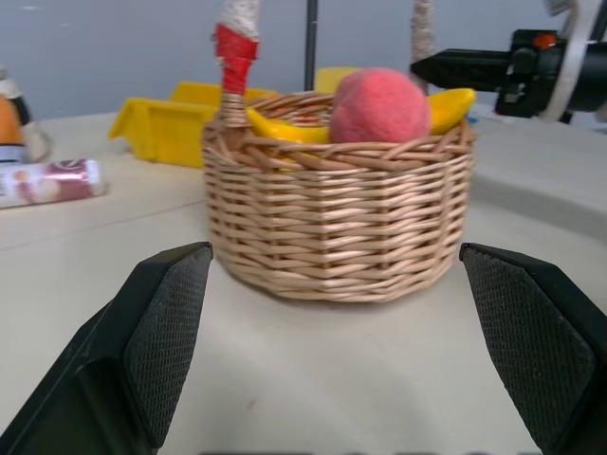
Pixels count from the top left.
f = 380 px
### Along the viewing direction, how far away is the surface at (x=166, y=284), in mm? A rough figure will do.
72 millimetres.

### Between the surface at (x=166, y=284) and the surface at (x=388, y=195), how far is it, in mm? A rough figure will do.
147 millimetres or so.

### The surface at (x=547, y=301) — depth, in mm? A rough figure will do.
Estimated at 68 millimetres.

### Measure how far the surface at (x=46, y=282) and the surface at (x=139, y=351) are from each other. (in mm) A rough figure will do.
They're about 245 millimetres apart.

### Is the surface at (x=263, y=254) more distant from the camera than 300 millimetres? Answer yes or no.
no

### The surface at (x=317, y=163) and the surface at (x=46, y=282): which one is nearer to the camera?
Pretty sure it's the surface at (x=317, y=163).

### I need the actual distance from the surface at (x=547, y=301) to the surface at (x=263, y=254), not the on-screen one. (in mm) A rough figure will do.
Around 175 millimetres, point to point.

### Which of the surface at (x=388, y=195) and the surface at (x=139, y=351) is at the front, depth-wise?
It looks like the surface at (x=139, y=351) is nearer.

